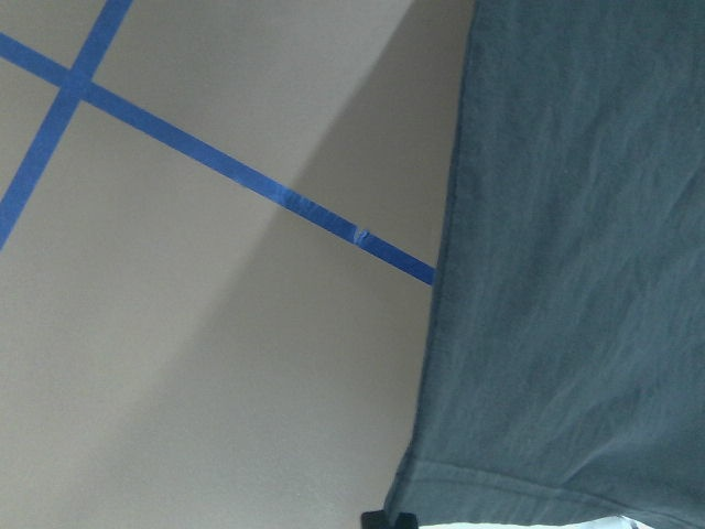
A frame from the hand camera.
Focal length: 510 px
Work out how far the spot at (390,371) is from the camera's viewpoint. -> 300 mm
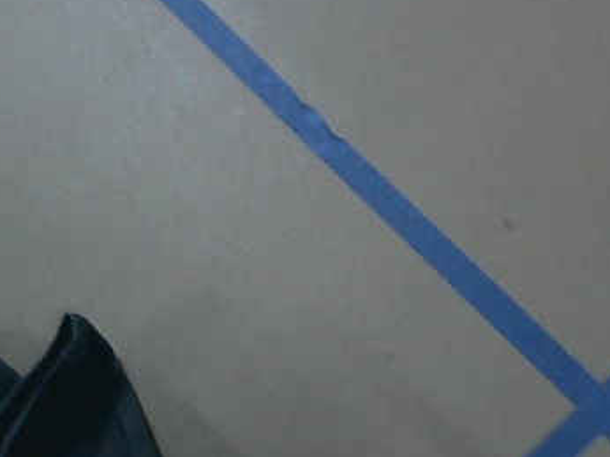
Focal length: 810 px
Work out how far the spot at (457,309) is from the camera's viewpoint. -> 253 mm
